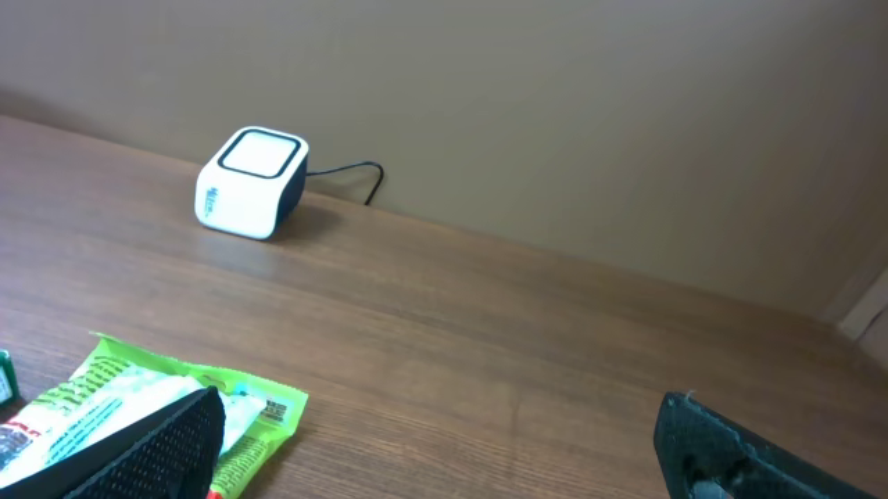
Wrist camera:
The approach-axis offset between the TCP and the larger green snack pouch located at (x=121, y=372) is 13.2 centimeters.
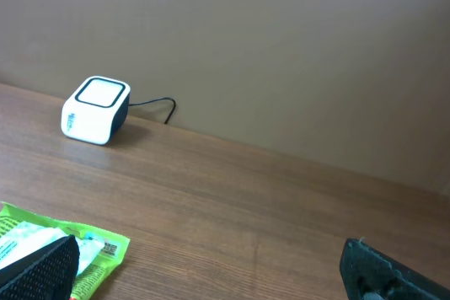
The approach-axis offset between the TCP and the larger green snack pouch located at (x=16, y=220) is 14.7 centimeters.
